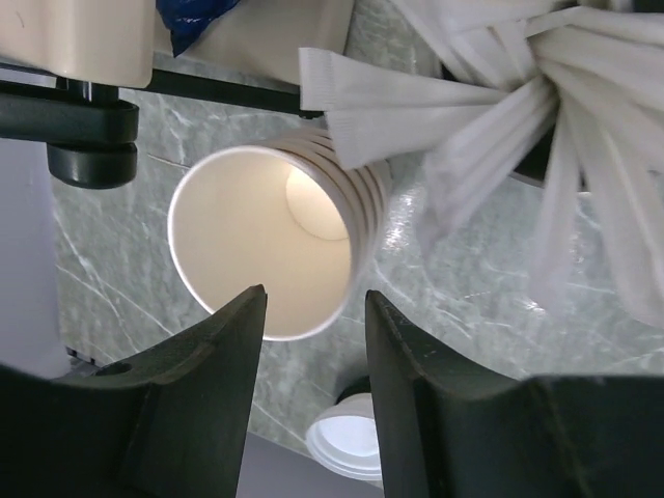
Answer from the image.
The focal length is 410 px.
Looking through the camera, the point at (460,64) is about 6 inches away.
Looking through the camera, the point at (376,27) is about 11 inches away.
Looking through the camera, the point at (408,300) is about 14 inches away.
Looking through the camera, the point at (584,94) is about 6 inches away.
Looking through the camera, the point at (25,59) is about 5 inches away.
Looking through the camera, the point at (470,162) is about 5 inches away.
